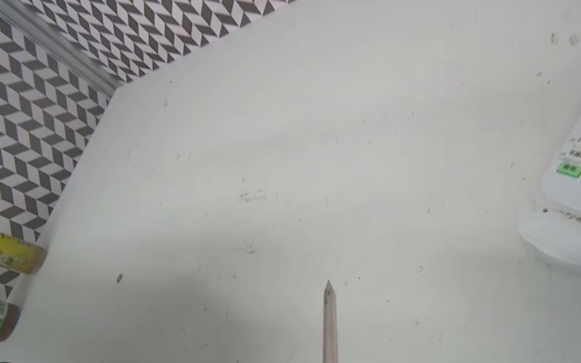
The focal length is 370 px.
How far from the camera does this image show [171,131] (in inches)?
22.13

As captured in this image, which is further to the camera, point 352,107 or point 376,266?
point 352,107

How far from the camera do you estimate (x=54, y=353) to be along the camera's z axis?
0.451m

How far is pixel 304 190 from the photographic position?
1.076 feet

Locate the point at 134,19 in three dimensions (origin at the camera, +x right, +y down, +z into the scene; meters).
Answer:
(-0.258, -0.249, 0.681)

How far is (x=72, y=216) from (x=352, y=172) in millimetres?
530

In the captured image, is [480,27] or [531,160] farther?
[480,27]

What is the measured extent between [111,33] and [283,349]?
66.4 cm

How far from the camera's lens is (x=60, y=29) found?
29.95 inches

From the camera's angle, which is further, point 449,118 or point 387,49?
point 387,49

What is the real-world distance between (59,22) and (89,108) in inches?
6.12

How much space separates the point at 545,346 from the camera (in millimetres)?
166

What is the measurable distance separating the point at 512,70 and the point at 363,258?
6.46 inches

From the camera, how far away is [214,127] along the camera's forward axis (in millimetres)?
490

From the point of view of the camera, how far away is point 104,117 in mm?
796

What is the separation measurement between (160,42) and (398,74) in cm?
50.8

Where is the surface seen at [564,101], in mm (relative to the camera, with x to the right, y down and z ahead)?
(172, -47, 227)

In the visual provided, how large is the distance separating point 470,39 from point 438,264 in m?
0.184

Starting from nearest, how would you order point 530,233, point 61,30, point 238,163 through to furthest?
point 530,233 → point 238,163 → point 61,30

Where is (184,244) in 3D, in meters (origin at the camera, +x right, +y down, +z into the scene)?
(-0.110, 0.066, 0.398)

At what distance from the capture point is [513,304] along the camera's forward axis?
184mm

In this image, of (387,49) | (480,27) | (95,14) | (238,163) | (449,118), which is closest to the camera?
(449,118)

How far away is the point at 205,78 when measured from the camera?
58.3 cm
